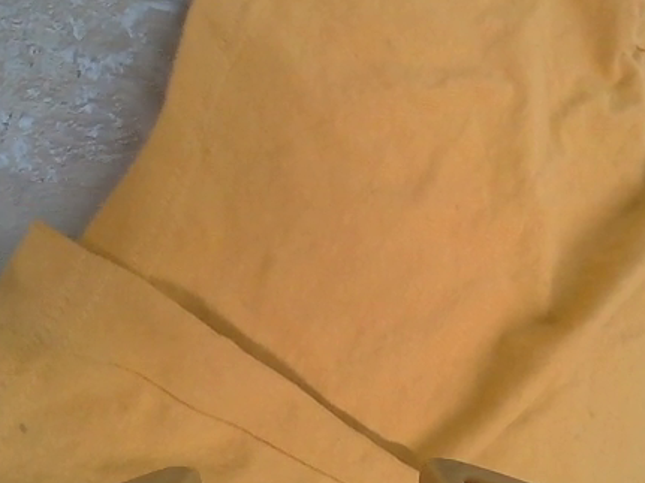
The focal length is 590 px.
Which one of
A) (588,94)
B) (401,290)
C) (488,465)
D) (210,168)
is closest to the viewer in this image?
(210,168)

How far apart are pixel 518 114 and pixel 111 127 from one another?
0.592ft

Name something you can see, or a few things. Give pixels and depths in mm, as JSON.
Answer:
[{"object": "cloth", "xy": [427, 189], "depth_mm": 236}]

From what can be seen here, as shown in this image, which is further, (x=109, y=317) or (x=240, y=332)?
(x=240, y=332)

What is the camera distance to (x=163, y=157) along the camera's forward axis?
180 millimetres

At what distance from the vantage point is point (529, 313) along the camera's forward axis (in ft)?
0.852

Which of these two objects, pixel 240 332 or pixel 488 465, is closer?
pixel 240 332

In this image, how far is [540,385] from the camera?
0.869 feet

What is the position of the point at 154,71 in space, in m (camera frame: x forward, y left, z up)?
(0.181, 0.052, 0.052)

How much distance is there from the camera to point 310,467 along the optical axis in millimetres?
201

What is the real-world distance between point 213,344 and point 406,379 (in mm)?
81

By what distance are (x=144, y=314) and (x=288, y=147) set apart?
7.5cm

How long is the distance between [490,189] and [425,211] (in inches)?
1.52

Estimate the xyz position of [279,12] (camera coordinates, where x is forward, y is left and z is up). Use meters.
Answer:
(0.205, 0.015, 0.079)

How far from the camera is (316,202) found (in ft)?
0.684

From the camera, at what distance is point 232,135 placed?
19.3cm

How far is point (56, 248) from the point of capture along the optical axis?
0.162 m

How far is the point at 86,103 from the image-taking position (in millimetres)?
169
